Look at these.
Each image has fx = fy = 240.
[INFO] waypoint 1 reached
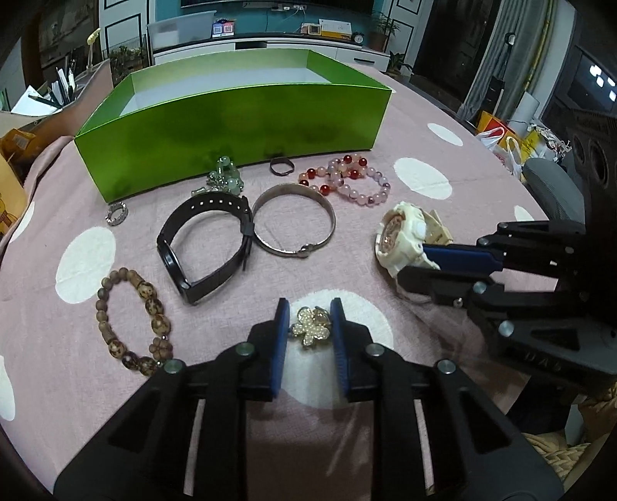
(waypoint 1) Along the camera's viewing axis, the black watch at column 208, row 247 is 14.6 centimetres out.
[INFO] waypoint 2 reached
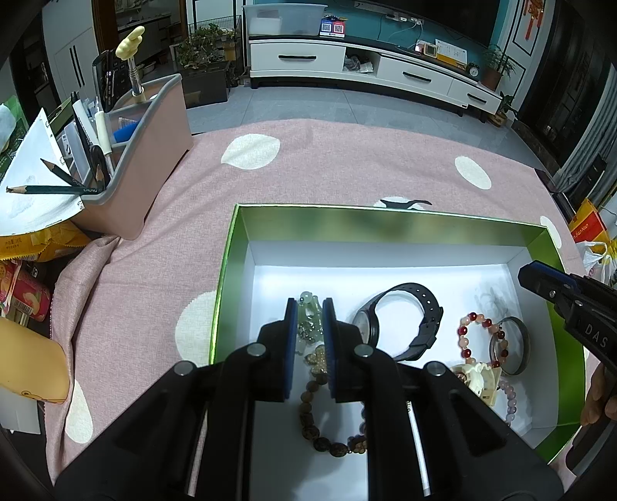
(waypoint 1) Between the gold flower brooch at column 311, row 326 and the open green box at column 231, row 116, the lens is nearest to the gold flower brooch.
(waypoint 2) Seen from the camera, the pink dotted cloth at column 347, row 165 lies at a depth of 25.8 centimetres.
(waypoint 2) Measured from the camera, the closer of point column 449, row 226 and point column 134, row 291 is point column 449, row 226.
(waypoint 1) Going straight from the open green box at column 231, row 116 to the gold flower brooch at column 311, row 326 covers 15.4 centimetres.
